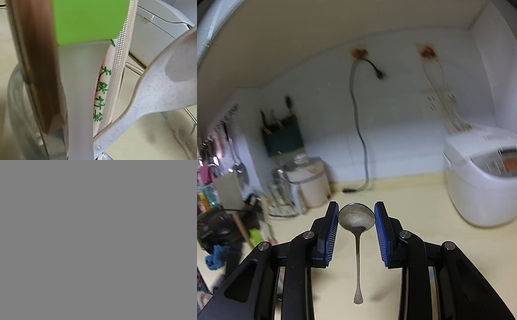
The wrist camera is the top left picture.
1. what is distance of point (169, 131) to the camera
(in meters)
0.305 m
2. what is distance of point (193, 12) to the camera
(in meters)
0.681 m
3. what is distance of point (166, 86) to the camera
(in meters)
0.093 m
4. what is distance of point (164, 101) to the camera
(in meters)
0.096 m
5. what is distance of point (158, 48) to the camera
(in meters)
0.478 m
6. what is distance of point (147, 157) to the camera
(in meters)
0.212 m
